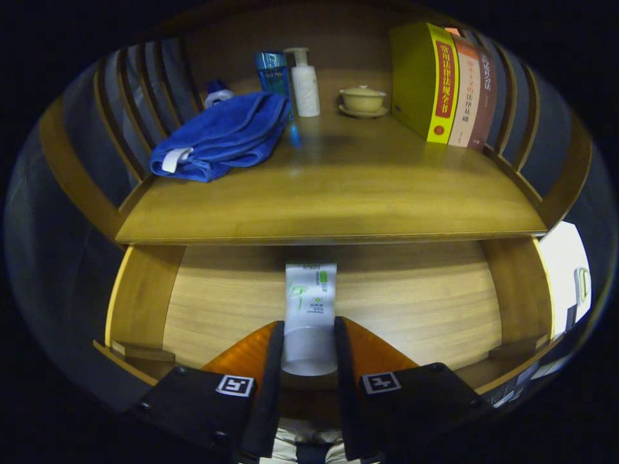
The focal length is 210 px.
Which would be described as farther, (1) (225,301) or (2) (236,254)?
(2) (236,254)

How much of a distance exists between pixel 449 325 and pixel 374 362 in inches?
7.99

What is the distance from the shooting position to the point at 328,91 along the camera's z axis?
1.107 feet

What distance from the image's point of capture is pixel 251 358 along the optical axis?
88 millimetres

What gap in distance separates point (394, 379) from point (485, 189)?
24.7 centimetres

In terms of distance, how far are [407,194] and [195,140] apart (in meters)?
0.246

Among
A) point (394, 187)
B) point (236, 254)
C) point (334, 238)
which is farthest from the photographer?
point (236, 254)

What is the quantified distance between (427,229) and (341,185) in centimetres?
9.3

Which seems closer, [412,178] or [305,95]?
[412,178]

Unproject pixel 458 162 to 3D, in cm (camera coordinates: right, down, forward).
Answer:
(20.1, -11.2, 21.9)

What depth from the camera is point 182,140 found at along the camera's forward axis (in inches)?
8.34

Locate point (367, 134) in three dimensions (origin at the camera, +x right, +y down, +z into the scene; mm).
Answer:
(87, -170, 278)

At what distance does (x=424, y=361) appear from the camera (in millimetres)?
178

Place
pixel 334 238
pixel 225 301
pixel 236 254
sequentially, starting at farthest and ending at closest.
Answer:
pixel 236 254
pixel 225 301
pixel 334 238

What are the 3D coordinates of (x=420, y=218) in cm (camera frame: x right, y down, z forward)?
(9.4, -1.4, 16.2)

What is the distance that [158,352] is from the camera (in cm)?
18.4

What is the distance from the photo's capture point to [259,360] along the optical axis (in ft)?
0.287

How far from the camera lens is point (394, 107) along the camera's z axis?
33.5 centimetres

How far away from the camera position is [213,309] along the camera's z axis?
0.244 metres

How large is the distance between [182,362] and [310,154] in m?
0.360

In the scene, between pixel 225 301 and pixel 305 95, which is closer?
pixel 225 301

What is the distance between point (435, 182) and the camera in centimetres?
19.2

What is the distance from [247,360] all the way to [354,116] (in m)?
0.431
